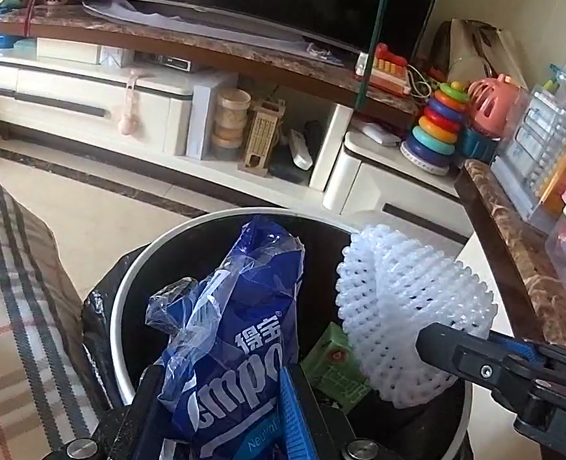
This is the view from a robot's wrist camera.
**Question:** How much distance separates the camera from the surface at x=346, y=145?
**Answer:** 99.5 cm

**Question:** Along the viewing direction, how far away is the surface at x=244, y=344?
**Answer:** 10.1 cm

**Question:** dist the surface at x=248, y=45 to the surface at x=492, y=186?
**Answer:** 68.4 cm

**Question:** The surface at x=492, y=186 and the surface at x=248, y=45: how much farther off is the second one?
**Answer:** 30.8 cm

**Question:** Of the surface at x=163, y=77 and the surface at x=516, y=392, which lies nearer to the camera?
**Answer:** the surface at x=516, y=392

